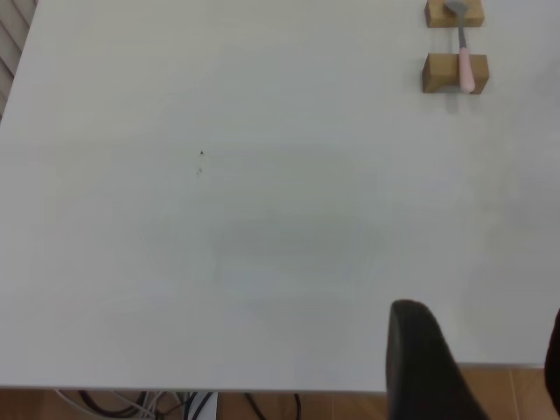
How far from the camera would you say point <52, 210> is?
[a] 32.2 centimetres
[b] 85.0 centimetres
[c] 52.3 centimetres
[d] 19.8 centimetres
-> c
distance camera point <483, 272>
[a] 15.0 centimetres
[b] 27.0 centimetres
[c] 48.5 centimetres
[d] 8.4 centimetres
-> c
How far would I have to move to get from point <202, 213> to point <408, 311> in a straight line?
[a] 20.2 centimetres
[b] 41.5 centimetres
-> b
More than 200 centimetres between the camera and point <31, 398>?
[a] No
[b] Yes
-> a
